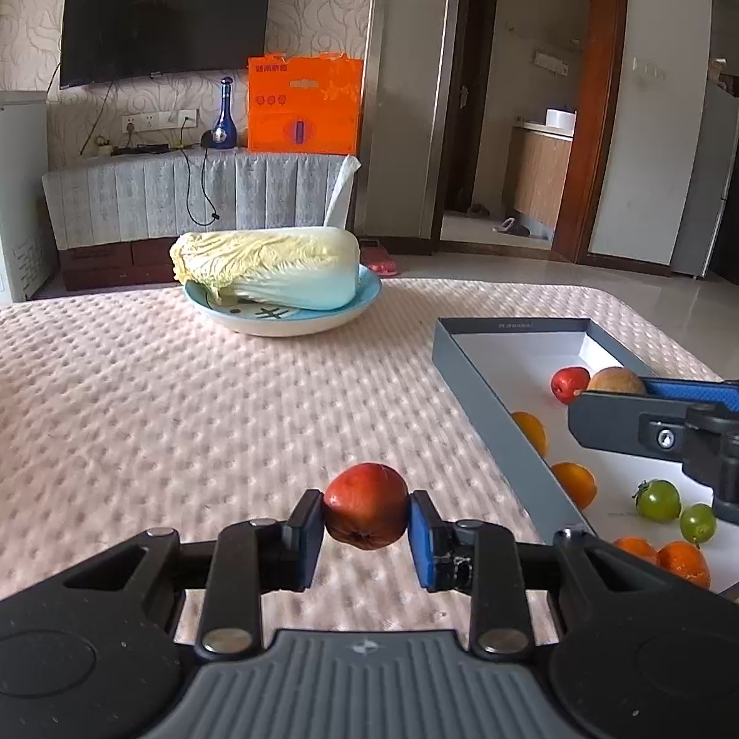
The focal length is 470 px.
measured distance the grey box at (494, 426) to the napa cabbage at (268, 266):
26.1 centimetres.
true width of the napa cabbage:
7.4 centimetres.
